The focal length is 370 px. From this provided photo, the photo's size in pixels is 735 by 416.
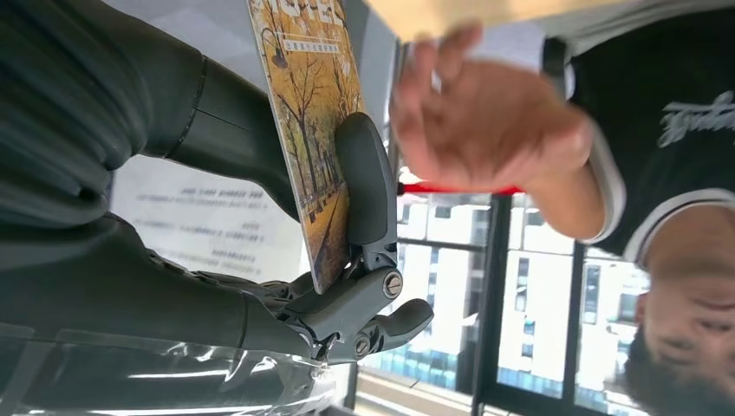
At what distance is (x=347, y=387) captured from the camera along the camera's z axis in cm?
407.0

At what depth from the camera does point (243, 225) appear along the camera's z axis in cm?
357.8

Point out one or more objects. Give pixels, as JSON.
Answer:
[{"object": "card", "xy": [303, 130]}]

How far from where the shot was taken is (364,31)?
1320mm

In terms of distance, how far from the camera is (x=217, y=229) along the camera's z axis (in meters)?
3.69

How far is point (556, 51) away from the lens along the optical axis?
84.2cm

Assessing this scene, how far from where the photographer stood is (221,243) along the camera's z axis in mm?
3651
